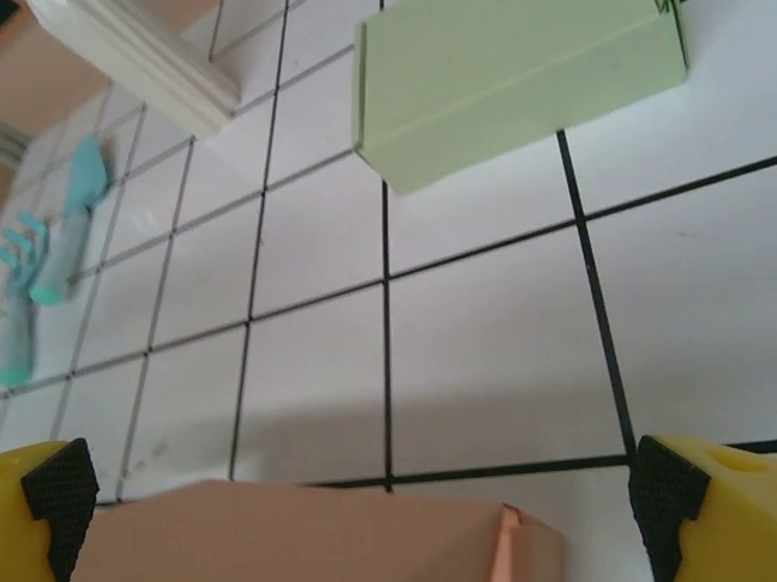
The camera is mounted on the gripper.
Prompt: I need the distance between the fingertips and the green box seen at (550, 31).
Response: 22.0 centimeters.

